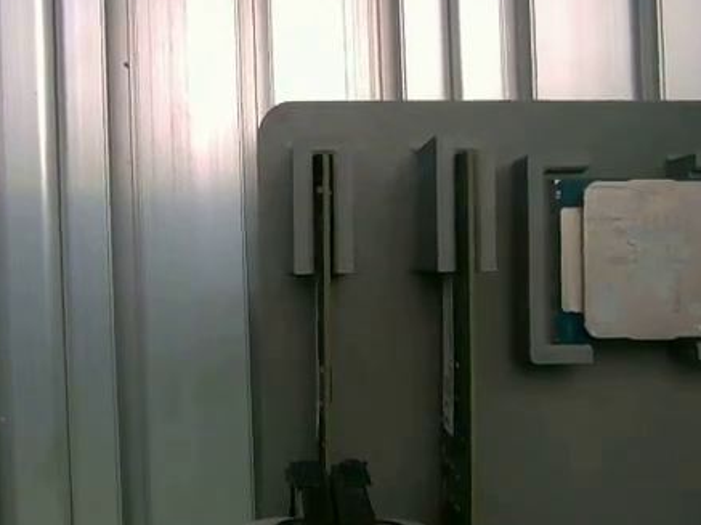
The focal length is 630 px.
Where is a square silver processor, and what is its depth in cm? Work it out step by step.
Position in the image: (658, 236)
Edges: (657, 180), (657, 339)
Size in the image = 339 - 180 = 159 px
Physical size ≈ 4.3 cm
Depth = focal length × physical size / size in the image = 630 × 4.3 / 159 = 17.0 cm
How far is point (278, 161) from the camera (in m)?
0.181
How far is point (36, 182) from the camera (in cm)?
18.7
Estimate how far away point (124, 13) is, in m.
0.190
